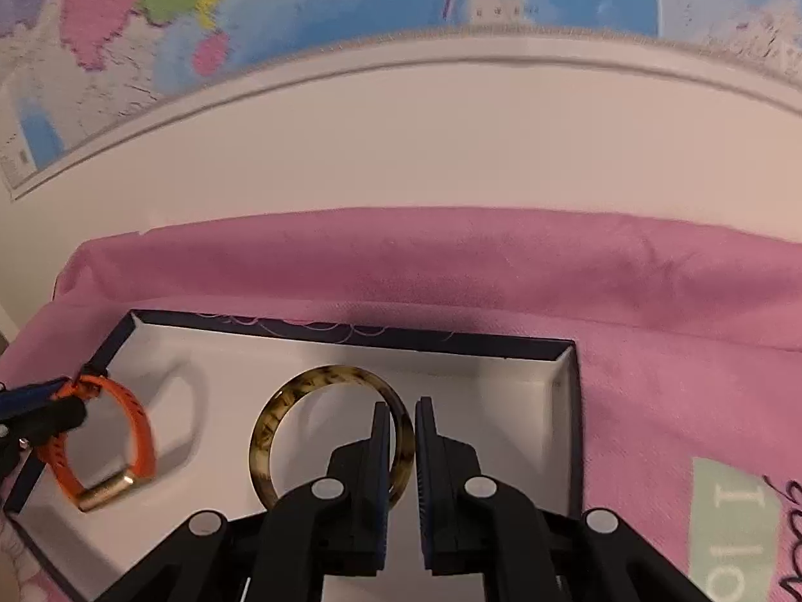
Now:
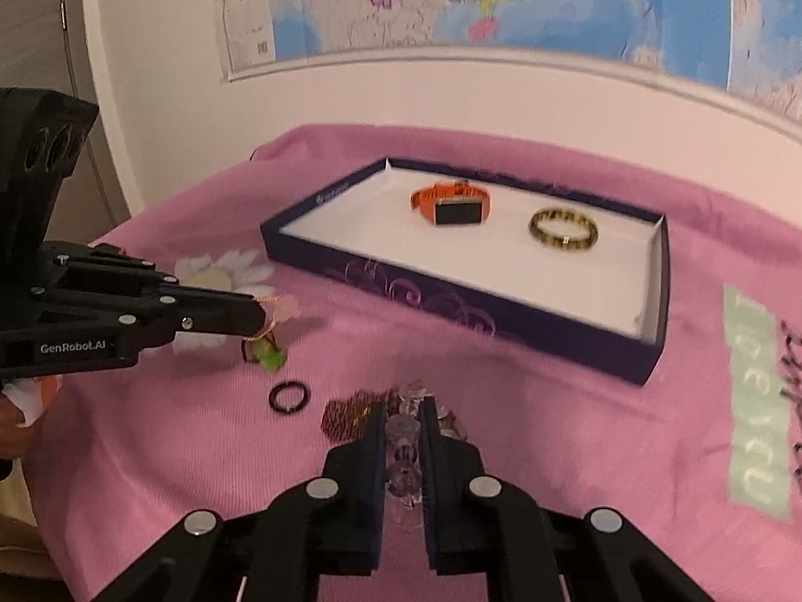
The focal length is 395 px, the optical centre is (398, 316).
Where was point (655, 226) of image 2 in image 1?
[557, 361]
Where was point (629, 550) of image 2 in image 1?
on the gripper
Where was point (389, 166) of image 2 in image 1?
[140, 323]
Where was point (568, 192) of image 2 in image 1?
[380, 333]
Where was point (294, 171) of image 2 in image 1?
[74, 323]
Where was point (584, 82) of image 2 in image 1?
[387, 87]
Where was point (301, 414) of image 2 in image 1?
out of view
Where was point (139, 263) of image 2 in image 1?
moved
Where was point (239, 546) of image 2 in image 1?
on the gripper
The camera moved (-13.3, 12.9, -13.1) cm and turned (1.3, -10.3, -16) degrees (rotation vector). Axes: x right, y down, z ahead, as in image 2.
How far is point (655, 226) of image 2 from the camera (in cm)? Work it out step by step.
Match in image 1: (557, 361)
Lens distortion: too large to triangulate
Estimated depth ≈ 29.0 cm
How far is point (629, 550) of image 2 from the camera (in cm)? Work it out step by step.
Match in image 1: it moves with the camera, so can't triangulate
Estimated depth ≈ 5.5 cm
